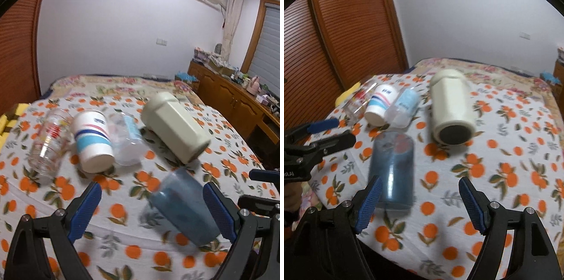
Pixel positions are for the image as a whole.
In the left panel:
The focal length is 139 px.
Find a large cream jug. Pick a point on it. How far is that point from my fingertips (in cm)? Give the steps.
Where the fingertips would meet: pixel (152, 181), depth ≈ 13.1 cm
Large cream jug: pixel (176, 128), depth ≈ 23.8 cm
Ahead = object depth - fingertip depth = 23.8 - 13.1 = 10.7 cm
Right of the fingertips ≈ 4.2 cm
Down from the fingertips ≈ -6.4 cm
Distance = √(ahead² + right² + down²) = √(10.7² + 4.2² + (-6.4)²) = 13.2 cm
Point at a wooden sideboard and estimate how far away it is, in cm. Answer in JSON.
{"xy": [233, 101], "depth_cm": 137.4}
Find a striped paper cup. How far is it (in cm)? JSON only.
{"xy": [93, 142], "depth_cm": 18.4}
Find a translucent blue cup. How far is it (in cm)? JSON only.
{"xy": [182, 207], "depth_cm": 14.7}
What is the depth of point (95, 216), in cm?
16.0
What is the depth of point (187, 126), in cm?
23.4
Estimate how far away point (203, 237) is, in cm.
13.1
